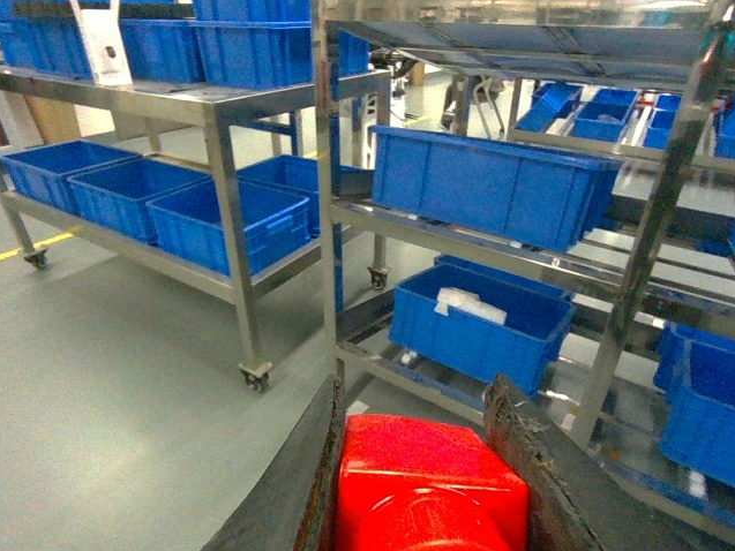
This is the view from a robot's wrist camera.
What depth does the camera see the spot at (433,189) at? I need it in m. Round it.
0.99 m.

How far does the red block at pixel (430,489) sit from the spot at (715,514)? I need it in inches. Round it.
43 in.

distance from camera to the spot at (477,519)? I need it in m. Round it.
0.07 m.

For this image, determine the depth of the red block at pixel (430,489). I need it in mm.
73 mm.

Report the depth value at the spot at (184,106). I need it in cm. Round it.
112 cm.

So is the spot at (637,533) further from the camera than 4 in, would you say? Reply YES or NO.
NO.

